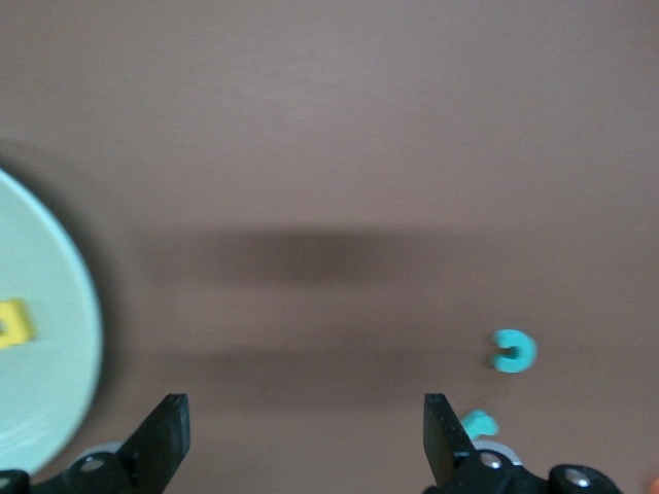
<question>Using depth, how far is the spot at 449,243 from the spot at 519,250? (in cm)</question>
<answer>4.2</answer>
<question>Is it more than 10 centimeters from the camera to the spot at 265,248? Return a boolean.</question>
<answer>True</answer>
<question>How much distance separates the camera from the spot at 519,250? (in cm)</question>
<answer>22.7</answer>
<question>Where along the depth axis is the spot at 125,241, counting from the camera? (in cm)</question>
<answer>21.3</answer>
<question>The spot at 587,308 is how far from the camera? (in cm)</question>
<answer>23.7</answer>
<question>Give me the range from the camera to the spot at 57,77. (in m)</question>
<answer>0.197</answer>
